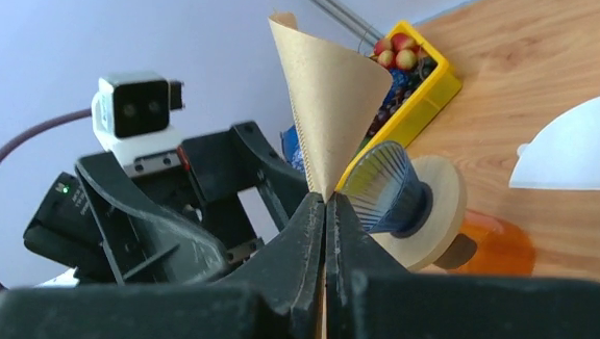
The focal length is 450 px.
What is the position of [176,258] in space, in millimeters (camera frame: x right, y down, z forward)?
(-63, 46, 238)

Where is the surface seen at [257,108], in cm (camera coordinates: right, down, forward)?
(-8.7, -13.0, 95.1)

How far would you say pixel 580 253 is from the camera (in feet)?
1.346

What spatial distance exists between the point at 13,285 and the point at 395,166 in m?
0.689

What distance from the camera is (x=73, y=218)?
1.102ft

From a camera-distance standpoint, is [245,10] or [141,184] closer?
[141,184]

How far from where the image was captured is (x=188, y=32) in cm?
88.9

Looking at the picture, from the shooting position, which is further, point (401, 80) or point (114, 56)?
point (114, 56)

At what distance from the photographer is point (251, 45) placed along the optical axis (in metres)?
0.945

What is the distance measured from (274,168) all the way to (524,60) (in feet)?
1.503

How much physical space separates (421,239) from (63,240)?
0.287 metres

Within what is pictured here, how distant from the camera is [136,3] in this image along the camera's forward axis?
2.786ft

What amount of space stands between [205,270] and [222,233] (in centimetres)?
9.8

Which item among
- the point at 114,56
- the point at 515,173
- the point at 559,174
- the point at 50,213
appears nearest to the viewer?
the point at 50,213

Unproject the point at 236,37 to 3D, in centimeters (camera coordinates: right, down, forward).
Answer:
(-13.0, -27.6, 93.2)

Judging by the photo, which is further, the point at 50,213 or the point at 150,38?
the point at 150,38

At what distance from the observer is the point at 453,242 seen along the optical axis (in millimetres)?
408

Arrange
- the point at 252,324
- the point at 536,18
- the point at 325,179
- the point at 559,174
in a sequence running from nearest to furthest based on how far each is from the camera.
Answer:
1. the point at 252,324
2. the point at 325,179
3. the point at 559,174
4. the point at 536,18

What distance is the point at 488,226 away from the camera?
1.479 feet

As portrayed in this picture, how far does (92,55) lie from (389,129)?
0.549 m

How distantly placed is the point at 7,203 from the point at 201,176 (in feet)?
2.002

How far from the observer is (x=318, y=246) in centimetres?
9.6

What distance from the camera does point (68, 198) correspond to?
13.22 inches
